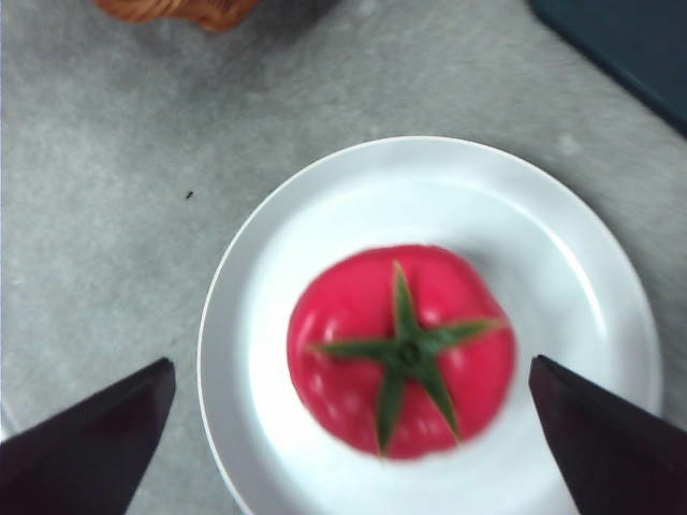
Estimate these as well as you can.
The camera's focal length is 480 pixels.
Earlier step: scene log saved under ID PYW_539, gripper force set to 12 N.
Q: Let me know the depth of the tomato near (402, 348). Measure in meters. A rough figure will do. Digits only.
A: 0.15
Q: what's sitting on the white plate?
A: A red tomato with a green stem is on the white plate.
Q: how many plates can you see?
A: Just one
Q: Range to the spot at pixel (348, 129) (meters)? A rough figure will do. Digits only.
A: 0.24
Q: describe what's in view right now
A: A red tomato with a green star-shaped top sits on a white plate on a grey surface, with two dark gripper fingers at the bottom corners, part of a brown-orange object at the top left and a dark flat item at the top right.
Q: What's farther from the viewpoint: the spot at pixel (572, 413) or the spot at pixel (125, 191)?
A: spot at pixel (125, 191)
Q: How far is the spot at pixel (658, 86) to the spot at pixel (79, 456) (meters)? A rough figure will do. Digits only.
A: 0.24
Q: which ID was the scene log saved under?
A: The scene log was saved under PYW_539.
